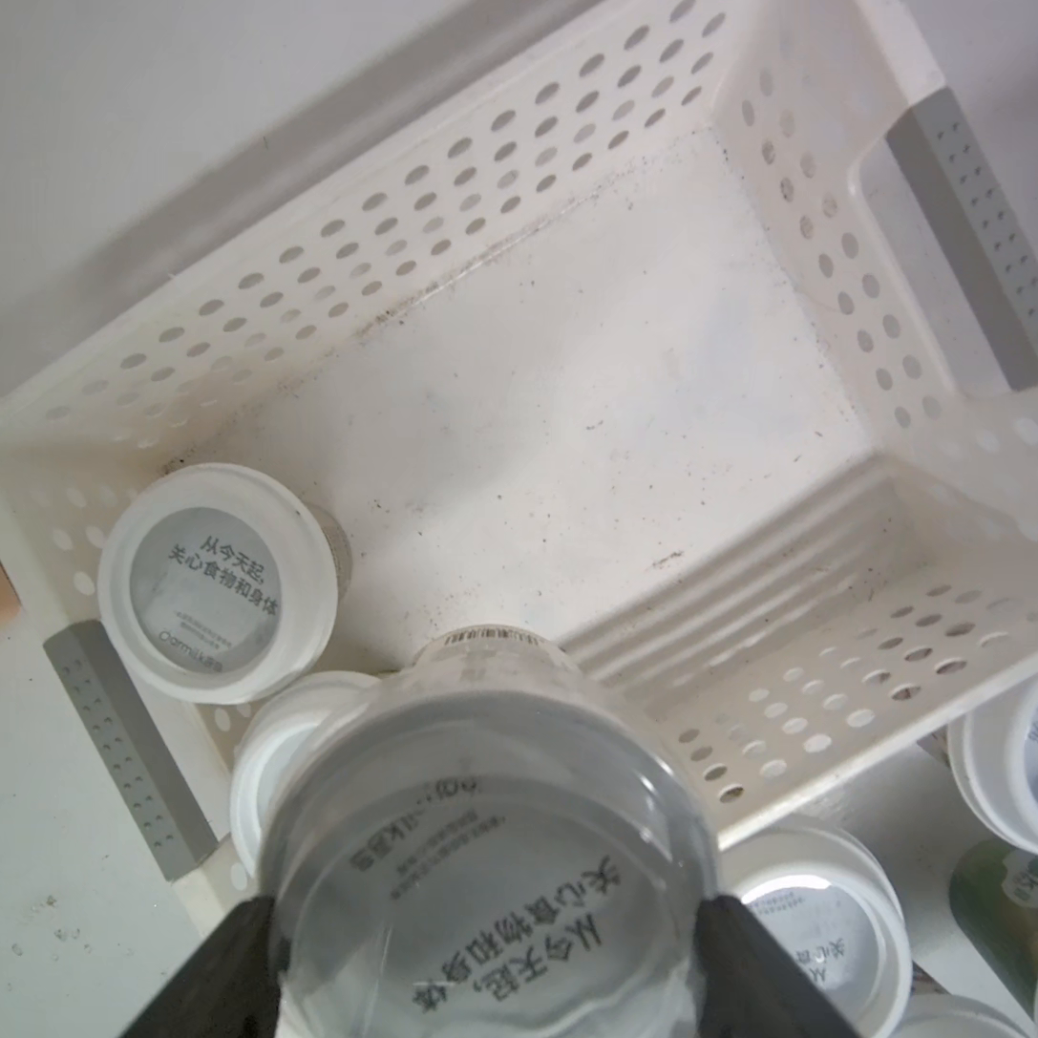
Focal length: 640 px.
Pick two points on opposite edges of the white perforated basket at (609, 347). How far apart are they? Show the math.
Physical span ≈ 21.3 cm
Opposite edges: (374, 148), (760, 827)
Span in pixels = sqrt((760 - 374)^2 + (827 - 148)^2) = 781 px
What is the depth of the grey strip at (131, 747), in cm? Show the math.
Physical span ≈ 7.8 cm
Opposite edges: (67, 627), (195, 866)
Span in pixels = sqrt((195 - 67)^2 + (866 - 627)^2) = 271 px
Distance = focal length * physical span / span in pixels = 640 * 7.8 / 271 = 18.4 cm
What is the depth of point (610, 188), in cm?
25.4
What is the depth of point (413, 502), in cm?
26.5
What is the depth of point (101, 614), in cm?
20.2
